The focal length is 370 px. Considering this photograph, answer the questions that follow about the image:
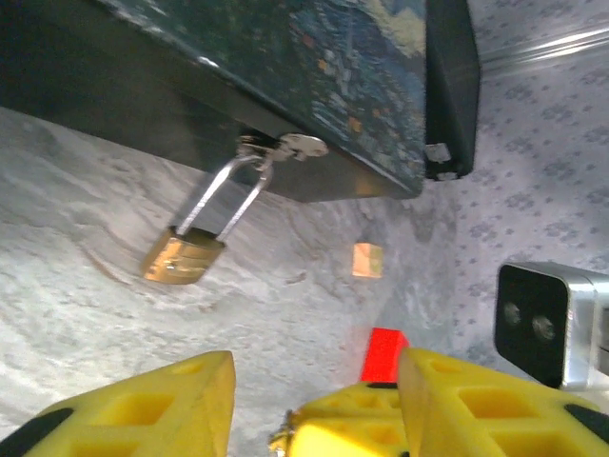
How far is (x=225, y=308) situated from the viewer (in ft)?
0.687

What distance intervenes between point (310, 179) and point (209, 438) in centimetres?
14.2

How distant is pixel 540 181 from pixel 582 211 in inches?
3.58

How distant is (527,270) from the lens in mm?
144

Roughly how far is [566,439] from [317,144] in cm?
11.1

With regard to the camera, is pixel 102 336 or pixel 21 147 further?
pixel 102 336

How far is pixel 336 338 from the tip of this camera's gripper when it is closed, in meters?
0.225

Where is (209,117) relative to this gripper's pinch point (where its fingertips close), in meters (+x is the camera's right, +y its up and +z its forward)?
(-0.035, 0.073, 0.032)

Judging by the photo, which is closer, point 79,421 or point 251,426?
point 79,421

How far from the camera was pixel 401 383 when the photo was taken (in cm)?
9.0

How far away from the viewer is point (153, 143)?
0.155m

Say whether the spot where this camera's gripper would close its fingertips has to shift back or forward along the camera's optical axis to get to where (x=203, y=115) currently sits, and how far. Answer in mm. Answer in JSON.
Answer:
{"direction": "forward", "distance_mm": 32}

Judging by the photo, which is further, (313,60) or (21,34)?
(313,60)

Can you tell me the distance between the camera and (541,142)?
716 millimetres

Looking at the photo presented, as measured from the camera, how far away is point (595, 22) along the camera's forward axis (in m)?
0.676

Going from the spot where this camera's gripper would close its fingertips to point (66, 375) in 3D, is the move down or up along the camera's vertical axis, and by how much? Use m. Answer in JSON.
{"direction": "down", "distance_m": 0.021}

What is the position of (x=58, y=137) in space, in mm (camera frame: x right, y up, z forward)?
(-95, 35, 140)

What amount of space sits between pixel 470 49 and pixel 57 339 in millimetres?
532

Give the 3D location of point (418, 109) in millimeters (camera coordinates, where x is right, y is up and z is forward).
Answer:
(67, 73, 229)

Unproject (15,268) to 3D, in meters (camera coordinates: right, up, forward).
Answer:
(-0.102, -0.014, 0.128)

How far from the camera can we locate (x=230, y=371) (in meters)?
0.090

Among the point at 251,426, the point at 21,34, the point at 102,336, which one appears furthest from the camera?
the point at 251,426

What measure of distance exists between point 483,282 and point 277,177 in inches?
25.07

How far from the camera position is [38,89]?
11.1 centimetres

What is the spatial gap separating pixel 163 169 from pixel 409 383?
146 millimetres

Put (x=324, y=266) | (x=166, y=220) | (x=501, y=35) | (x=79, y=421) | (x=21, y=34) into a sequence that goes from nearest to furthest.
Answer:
(x=79, y=421) < (x=21, y=34) < (x=166, y=220) < (x=324, y=266) < (x=501, y=35)

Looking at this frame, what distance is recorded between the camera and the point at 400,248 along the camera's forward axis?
43.7 centimetres
